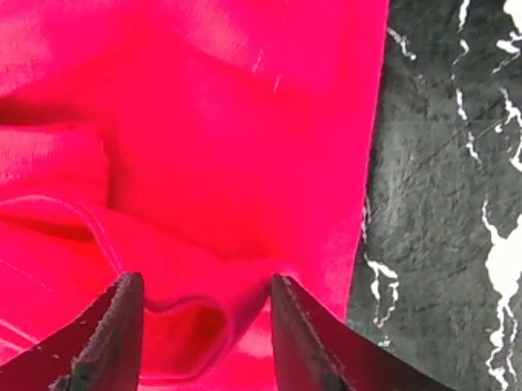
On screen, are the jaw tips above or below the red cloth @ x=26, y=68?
below
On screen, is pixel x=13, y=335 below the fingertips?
yes
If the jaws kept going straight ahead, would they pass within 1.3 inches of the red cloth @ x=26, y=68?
no
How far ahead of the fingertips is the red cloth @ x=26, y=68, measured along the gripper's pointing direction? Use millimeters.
roughly 54 millimeters
